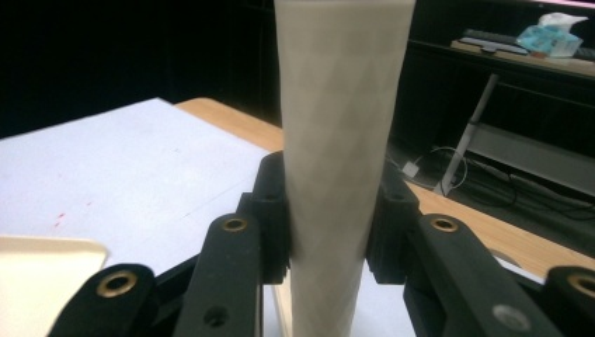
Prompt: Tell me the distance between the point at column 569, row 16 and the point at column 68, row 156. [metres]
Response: 1.306 metres

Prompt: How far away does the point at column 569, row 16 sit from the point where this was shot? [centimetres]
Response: 91.8 centimetres

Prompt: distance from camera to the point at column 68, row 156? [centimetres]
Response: 35.9 centimetres

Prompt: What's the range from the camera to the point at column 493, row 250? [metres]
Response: 0.324 metres

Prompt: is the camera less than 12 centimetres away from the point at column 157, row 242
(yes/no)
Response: no

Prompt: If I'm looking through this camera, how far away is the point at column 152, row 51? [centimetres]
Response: 113.4 centimetres

